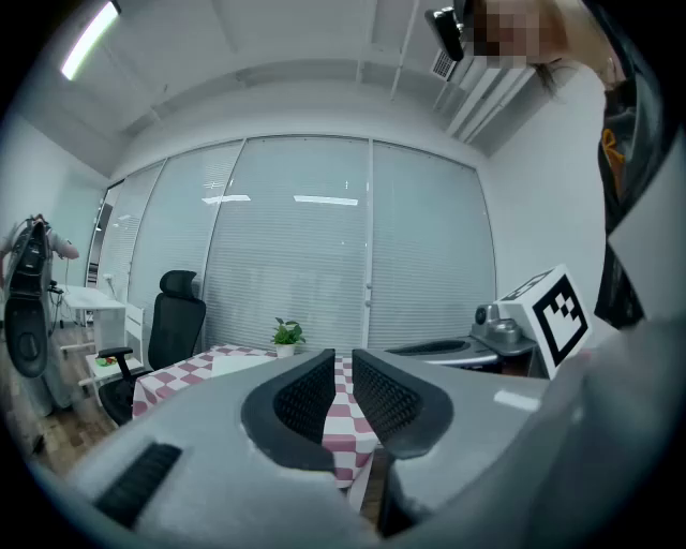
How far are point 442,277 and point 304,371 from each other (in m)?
1.186

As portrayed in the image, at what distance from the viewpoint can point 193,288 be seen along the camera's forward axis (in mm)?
890

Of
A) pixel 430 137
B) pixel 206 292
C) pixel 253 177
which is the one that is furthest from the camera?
pixel 430 137

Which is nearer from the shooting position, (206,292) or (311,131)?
(206,292)

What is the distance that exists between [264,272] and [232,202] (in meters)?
0.619

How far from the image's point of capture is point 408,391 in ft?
0.190

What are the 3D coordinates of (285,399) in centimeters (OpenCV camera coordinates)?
(-2.7, 5.8, 6.0)

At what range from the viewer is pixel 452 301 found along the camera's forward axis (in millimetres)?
1011

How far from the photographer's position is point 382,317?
37.72 inches

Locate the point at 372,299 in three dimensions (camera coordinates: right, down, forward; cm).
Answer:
(17.2, 16.7, 97.0)

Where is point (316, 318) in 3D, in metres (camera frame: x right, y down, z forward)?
(-0.165, 0.281, 0.943)

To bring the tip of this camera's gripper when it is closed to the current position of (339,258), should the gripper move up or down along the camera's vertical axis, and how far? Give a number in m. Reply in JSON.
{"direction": "up", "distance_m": 0.137}

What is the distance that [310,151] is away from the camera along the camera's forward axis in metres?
1.107

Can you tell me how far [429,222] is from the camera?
3.562 feet

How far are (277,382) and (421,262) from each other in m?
1.124

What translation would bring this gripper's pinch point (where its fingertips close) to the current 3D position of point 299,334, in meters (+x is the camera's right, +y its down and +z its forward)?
(-0.253, 0.286, 0.730)

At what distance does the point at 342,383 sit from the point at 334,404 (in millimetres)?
146

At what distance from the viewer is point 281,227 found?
39.58 inches

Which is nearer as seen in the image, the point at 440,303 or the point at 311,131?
the point at 440,303

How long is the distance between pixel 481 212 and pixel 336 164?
4.399 ft

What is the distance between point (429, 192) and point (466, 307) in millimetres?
932

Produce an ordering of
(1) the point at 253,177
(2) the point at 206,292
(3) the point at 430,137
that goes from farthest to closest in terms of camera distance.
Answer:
(3) the point at 430,137
(1) the point at 253,177
(2) the point at 206,292

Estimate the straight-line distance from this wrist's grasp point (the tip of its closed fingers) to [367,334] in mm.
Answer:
887

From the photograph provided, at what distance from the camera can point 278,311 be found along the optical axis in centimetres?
93.5

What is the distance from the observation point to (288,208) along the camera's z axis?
1026mm

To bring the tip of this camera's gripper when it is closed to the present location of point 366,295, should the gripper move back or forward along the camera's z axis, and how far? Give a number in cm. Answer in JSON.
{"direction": "forward", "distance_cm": 85.5}
